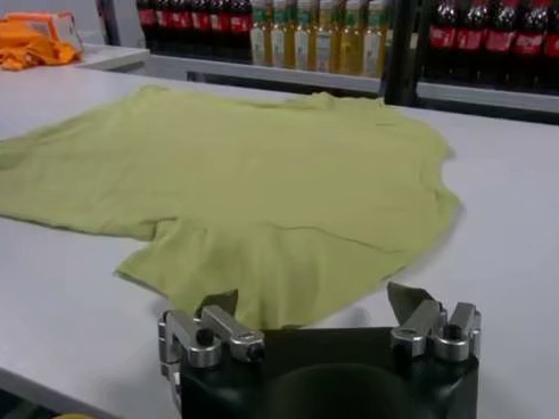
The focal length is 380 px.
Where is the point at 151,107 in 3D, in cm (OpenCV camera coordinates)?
(-20.1, -16.2, 61.8)

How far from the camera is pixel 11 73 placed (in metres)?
0.837

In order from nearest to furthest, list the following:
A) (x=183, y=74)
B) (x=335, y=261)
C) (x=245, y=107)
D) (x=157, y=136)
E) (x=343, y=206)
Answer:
(x=335, y=261), (x=343, y=206), (x=157, y=136), (x=245, y=107), (x=183, y=74)

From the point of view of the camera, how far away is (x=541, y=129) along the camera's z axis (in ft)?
1.747

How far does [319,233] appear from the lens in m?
0.310

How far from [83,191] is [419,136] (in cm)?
40.9

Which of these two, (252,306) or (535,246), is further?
(535,246)

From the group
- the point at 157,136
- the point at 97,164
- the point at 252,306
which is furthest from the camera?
the point at 157,136

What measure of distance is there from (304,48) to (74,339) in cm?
109.3

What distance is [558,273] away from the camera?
27.6 cm

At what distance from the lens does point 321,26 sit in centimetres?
110.7

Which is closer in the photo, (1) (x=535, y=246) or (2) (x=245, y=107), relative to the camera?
(1) (x=535, y=246)

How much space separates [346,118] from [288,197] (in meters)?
0.241

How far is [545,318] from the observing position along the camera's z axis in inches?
9.44

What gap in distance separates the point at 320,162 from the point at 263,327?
24.6cm

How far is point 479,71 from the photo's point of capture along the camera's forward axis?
99.3 centimetres

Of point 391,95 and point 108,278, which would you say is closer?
point 108,278

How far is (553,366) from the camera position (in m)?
0.210

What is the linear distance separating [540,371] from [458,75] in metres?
0.998

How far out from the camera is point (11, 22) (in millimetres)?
962

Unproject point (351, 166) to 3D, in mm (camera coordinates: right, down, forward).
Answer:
(83, -49, 431)

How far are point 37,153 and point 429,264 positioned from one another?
17.96 inches

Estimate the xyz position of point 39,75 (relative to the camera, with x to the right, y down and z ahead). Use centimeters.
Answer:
(-49.4, -27.6, 81.6)
